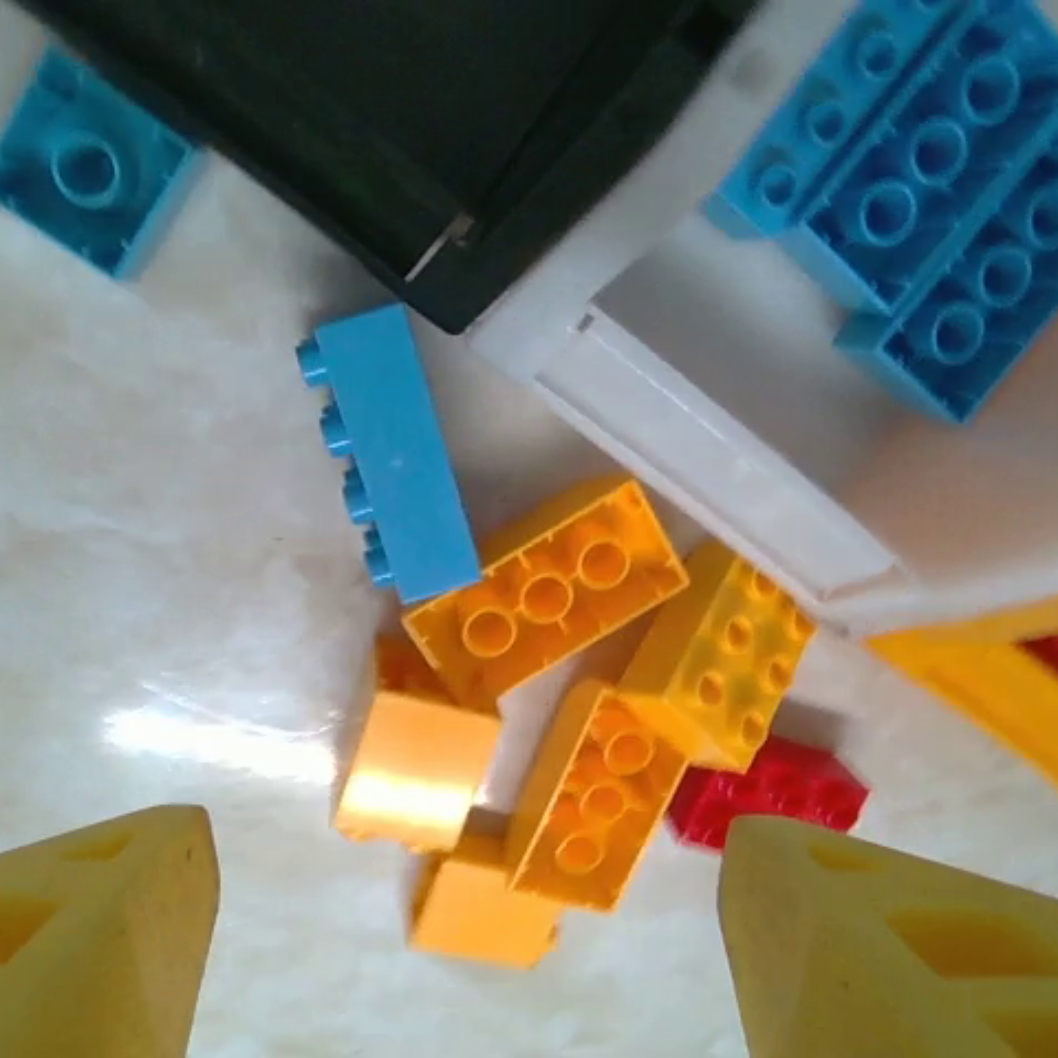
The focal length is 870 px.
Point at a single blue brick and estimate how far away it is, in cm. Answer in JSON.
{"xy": [93, 155], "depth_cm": 17.2}
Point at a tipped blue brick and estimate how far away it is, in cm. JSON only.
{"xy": [395, 452], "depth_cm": 18.4}
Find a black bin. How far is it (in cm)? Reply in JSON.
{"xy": [435, 133], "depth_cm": 19.2}
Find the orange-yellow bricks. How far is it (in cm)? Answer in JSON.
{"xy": [545, 591], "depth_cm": 21.2}
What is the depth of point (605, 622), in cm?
21.2
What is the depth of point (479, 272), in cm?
16.1
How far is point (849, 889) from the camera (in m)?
0.072
